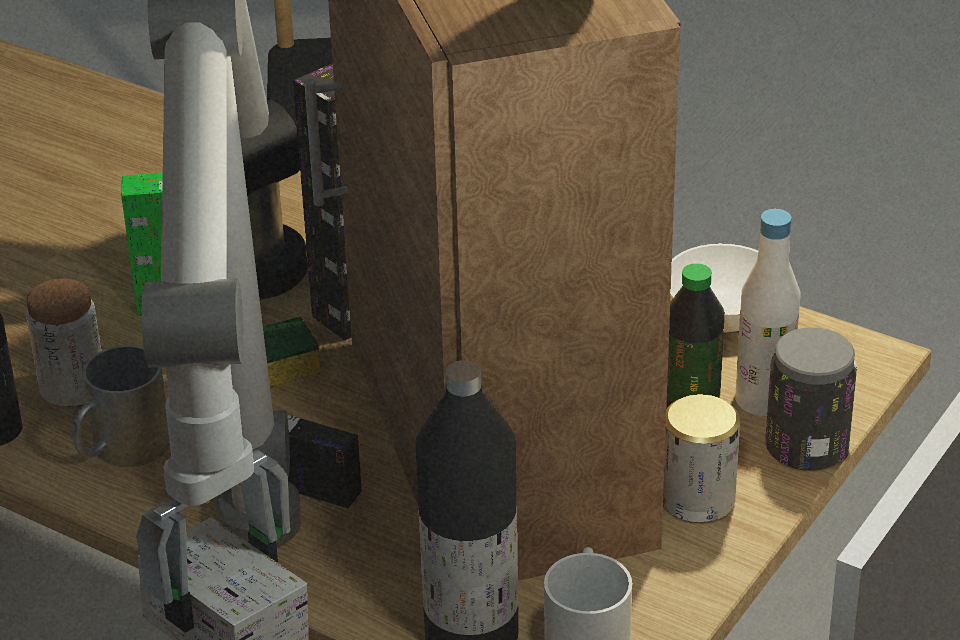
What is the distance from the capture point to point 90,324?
7.735 feet

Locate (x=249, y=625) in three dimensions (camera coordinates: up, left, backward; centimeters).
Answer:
(-24.0, 18.1, -177.6)

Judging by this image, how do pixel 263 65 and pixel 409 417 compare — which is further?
pixel 263 65

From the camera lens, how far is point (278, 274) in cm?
253.7

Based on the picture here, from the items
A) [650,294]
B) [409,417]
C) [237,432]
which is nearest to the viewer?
[237,432]

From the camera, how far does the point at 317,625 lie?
2.132 m

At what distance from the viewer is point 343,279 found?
96.06 inches

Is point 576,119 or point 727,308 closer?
point 576,119

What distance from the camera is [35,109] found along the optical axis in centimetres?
289.4

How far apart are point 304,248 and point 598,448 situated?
1.960 ft

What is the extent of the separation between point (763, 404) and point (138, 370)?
2.135 feet

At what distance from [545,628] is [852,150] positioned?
246.7 centimetres

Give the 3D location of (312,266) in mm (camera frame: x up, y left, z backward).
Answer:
(59, 183, -2473)

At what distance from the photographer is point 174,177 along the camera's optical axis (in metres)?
1.722

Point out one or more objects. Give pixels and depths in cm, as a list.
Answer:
- box (324, 462): 224.0 cm

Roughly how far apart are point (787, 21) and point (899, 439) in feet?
4.517

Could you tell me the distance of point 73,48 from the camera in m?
4.735

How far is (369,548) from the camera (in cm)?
221.6
